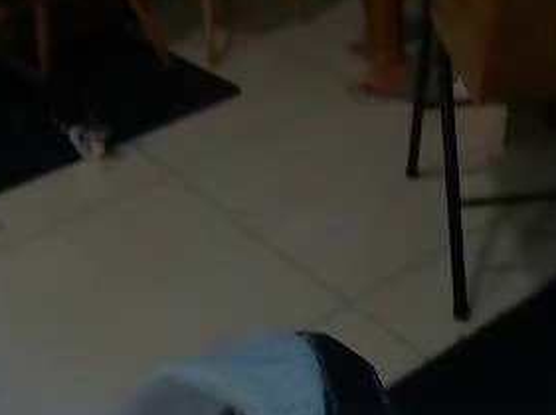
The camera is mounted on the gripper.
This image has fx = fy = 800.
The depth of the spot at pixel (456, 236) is 121 cm.
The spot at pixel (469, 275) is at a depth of 130 cm.
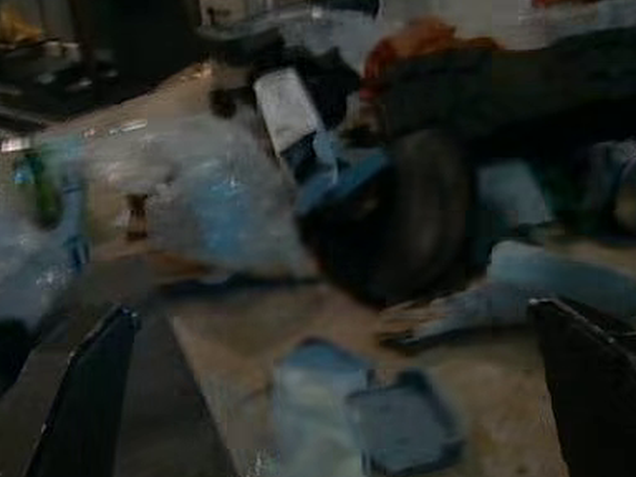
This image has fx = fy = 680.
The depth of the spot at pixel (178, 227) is 34 cm.
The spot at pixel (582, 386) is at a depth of 9 cm.
